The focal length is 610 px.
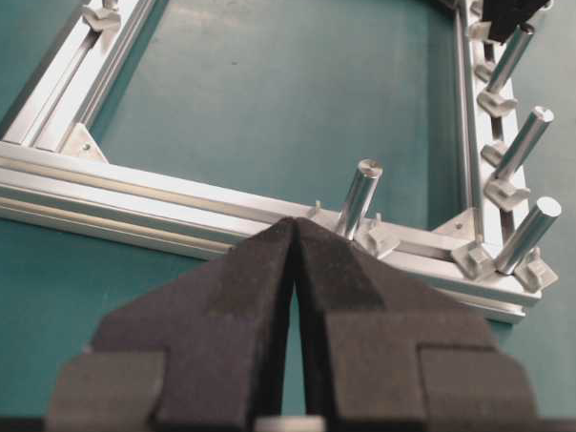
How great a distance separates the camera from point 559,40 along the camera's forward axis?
0.536 m

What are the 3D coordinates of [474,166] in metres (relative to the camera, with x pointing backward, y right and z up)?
(-0.392, 0.120, 0.032)

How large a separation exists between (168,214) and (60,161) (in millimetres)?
67

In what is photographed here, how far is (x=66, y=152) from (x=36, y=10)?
162 millimetres

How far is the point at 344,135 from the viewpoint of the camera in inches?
16.47

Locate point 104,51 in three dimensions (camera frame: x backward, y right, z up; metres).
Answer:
(-0.392, -0.120, 0.108)

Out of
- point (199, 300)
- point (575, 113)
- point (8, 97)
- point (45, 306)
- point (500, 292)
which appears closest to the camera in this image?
point (199, 300)

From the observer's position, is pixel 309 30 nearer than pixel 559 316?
No

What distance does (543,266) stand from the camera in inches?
13.27

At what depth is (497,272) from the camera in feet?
1.108

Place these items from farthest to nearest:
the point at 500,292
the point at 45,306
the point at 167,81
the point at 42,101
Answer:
the point at 167,81 → the point at 42,101 → the point at 500,292 → the point at 45,306

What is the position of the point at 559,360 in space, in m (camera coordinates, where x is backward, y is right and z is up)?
(-0.338, 0.150, -0.080)

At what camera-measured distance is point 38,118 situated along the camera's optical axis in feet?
1.152

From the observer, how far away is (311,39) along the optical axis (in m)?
0.479

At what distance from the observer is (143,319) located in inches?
3.23

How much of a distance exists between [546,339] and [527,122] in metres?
0.123

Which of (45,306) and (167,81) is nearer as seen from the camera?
(45,306)

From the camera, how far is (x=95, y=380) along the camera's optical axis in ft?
0.230

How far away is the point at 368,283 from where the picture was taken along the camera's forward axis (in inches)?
3.69

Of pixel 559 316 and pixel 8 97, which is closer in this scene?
pixel 559 316

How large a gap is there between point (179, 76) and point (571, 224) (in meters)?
0.285

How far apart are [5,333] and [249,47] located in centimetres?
27.3

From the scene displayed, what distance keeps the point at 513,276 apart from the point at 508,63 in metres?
0.153
